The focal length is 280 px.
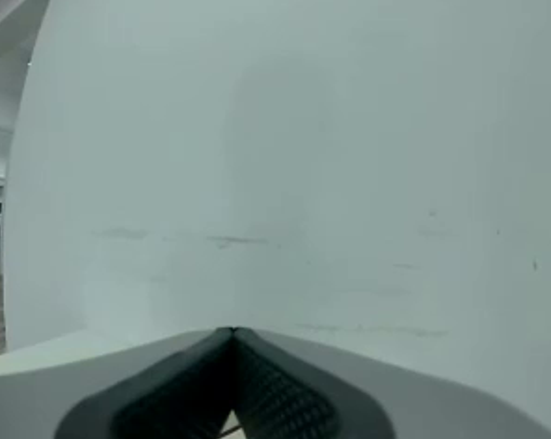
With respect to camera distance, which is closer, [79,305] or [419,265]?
[419,265]

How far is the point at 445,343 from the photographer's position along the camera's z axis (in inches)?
18.03

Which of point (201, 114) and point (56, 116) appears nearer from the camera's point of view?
point (201, 114)

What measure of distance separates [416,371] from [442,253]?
216mm

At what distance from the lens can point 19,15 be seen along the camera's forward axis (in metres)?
0.94

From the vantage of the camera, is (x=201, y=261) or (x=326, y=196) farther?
(x=201, y=261)

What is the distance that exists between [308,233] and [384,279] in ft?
0.52

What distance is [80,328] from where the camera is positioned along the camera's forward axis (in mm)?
674

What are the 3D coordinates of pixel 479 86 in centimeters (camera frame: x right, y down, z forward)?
(39.5, -24.0, 44.9)

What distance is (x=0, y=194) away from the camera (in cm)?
344.1

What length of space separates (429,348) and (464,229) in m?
0.22

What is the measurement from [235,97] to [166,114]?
0.18m

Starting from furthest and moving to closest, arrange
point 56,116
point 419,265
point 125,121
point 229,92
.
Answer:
point 56,116 → point 125,121 → point 229,92 → point 419,265

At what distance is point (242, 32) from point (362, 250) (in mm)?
546

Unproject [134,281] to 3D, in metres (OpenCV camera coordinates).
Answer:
(-0.338, 0.159, 0.627)

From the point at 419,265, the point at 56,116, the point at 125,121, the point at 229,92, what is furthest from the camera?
the point at 56,116

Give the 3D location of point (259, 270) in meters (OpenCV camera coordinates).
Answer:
(-0.030, 0.101, 0.549)

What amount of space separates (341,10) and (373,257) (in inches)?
20.38

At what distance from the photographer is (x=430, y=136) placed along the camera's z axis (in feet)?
1.56

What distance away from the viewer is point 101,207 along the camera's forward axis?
2.183ft

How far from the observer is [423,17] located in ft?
1.55

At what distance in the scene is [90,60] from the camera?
0.71 meters

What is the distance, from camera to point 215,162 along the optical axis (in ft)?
1.90
